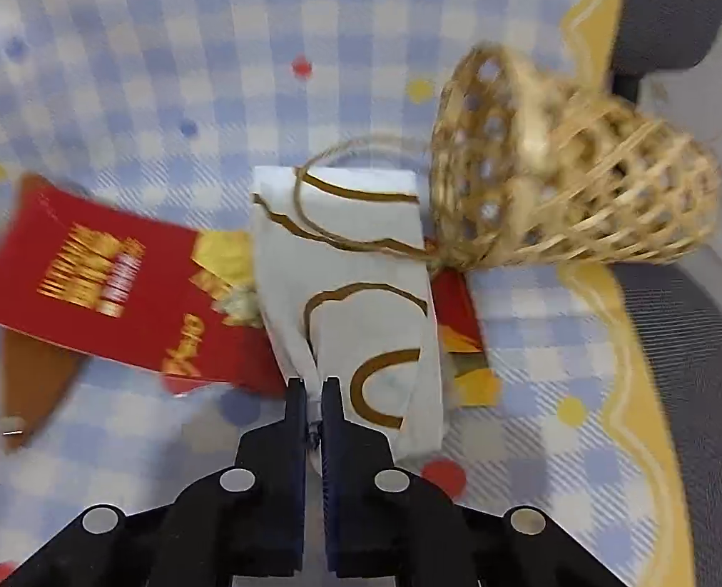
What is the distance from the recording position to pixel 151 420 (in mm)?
134

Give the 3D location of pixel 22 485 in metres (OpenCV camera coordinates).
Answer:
(-0.113, 0.067, 0.106)

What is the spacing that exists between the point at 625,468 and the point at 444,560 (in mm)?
116

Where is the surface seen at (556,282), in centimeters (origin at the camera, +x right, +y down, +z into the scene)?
(9.1, -0.5, 19.0)

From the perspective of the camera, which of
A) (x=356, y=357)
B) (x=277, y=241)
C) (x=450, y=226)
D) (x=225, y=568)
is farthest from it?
(x=450, y=226)

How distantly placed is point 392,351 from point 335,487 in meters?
0.07

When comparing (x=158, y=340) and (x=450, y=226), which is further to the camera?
(x=450, y=226)

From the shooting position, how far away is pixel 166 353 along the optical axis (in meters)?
0.15

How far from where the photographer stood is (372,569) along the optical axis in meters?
0.07

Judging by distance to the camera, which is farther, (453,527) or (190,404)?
(190,404)

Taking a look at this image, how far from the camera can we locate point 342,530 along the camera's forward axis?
70 millimetres

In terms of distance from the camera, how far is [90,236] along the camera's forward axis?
0.537 feet

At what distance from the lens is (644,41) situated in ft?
0.53

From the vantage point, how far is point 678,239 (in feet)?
0.54

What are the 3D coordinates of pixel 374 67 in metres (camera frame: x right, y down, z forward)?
(0.008, -0.103, 0.183)

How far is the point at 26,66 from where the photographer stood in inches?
5.83

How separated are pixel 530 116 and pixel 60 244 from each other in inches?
7.35

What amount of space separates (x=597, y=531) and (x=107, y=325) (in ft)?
0.63

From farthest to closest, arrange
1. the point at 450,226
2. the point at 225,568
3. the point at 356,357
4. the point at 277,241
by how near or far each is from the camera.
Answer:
the point at 450,226
the point at 277,241
the point at 356,357
the point at 225,568

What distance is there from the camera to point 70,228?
161 mm

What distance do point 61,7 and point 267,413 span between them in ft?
0.66

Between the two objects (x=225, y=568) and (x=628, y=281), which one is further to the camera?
(x=628, y=281)

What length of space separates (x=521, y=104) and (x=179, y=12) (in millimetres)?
146
